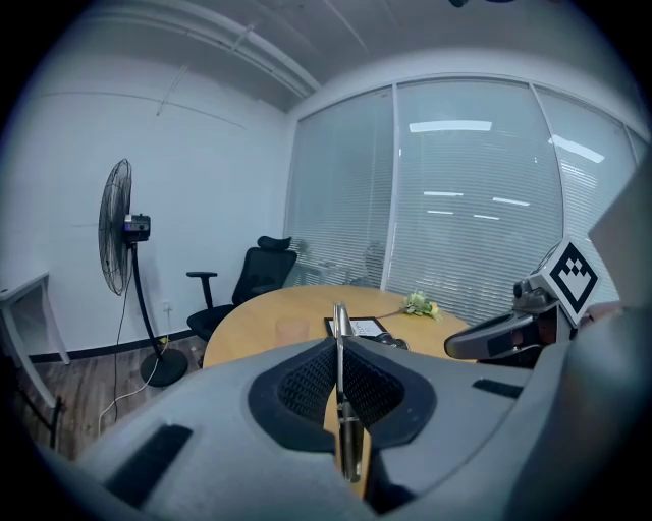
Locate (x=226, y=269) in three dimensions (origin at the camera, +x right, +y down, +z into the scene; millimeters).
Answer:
(-969, 80, 1279)

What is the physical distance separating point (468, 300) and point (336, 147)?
1.458 m

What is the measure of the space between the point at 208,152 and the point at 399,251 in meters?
1.750

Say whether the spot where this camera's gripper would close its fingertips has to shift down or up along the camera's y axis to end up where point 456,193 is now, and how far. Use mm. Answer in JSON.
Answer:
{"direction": "up", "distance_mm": 432}

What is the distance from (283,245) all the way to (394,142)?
1181 mm

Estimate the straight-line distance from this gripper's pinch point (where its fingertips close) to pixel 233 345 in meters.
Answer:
0.387

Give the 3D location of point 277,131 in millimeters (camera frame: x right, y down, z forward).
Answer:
(-594, -1459, 1384)

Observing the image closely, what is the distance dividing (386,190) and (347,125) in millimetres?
721

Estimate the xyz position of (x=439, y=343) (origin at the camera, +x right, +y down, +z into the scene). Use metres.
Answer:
(0.367, 0.279, 0.416)

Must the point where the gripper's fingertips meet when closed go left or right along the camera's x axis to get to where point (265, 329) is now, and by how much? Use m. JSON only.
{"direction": "left", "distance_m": 0.211}

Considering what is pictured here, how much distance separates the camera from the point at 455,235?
709 mm

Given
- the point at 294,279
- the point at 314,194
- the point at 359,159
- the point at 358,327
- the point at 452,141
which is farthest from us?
the point at 294,279

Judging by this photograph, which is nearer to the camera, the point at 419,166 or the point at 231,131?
the point at 419,166

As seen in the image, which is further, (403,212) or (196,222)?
(196,222)

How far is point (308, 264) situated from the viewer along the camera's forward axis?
138.9cm

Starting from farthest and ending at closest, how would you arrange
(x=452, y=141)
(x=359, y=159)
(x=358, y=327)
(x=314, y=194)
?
(x=314, y=194)
(x=359, y=159)
(x=452, y=141)
(x=358, y=327)

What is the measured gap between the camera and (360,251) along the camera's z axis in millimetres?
1082

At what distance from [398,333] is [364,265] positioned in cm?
62.8

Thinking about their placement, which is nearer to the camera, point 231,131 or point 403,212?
point 403,212

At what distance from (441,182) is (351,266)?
0.805 meters

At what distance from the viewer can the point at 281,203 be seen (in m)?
1.526

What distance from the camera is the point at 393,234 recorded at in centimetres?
91.3

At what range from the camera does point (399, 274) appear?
2.977 feet

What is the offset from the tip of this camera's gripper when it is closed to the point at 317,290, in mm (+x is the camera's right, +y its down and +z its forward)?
(-80, 114, 734)

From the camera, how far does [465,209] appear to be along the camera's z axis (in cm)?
66.7

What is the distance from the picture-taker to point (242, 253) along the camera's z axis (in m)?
1.365

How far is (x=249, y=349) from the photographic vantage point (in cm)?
33.6
